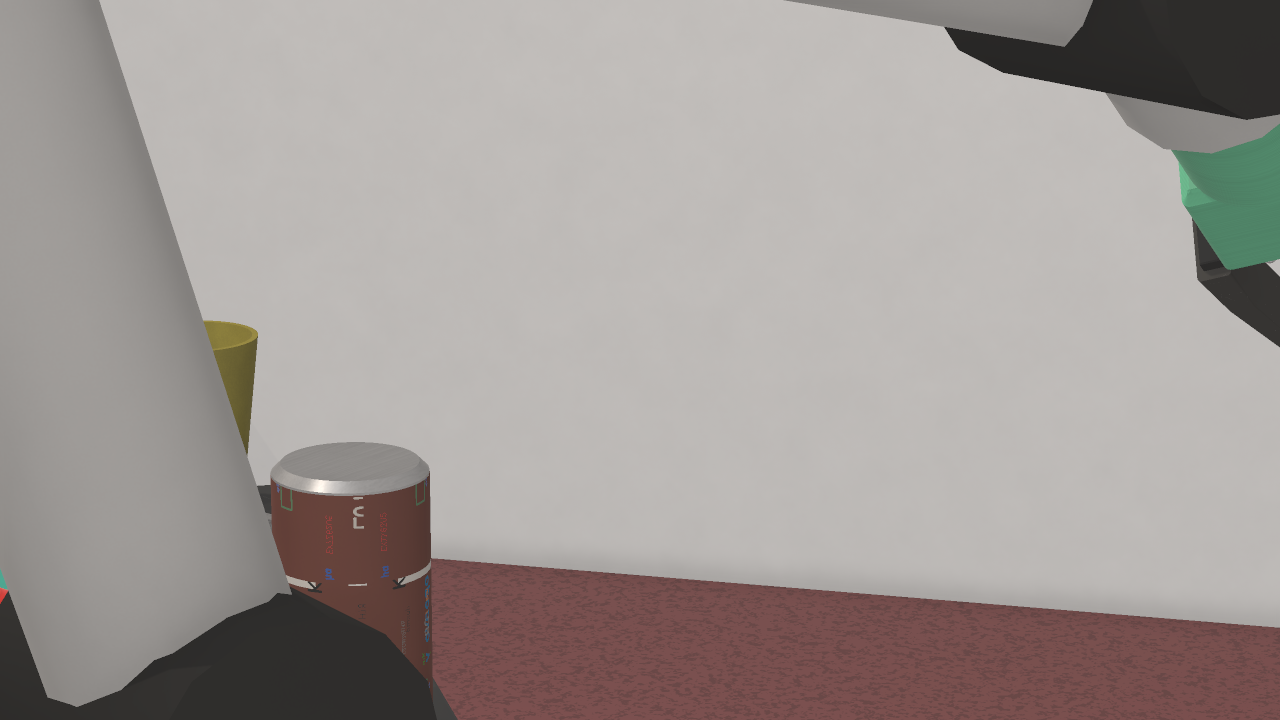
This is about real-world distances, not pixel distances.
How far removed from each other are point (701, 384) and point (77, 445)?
323.9 cm

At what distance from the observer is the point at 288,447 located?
166.74 inches

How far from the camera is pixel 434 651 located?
3.872 meters

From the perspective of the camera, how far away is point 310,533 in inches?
51.23

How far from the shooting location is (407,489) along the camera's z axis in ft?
4.284

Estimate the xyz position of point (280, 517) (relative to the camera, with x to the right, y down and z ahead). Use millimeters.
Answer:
(-148, 65, 1312)

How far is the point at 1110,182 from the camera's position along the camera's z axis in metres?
3.882

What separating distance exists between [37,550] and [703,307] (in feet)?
10.496

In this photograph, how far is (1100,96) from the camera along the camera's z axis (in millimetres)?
3859

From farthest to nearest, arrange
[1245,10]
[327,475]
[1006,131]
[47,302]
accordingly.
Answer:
[1006,131]
[327,475]
[1245,10]
[47,302]

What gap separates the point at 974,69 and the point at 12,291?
313.6 cm

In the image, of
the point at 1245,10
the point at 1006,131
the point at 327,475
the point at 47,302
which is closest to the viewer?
the point at 47,302

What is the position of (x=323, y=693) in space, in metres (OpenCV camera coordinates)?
(-0.088, 0.092, 0.881)

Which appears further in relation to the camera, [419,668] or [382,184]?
[382,184]

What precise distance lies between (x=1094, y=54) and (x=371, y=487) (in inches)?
17.33

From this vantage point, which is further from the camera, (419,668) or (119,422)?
(419,668)

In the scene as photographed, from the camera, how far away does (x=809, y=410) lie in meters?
4.046

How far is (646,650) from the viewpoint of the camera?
152.68 inches

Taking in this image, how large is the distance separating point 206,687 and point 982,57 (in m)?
0.334

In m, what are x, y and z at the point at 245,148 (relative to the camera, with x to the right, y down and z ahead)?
(-0.514, -0.275, 4.146)

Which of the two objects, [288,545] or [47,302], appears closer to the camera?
[47,302]

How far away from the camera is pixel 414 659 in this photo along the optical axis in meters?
1.327

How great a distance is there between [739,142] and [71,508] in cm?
316.1
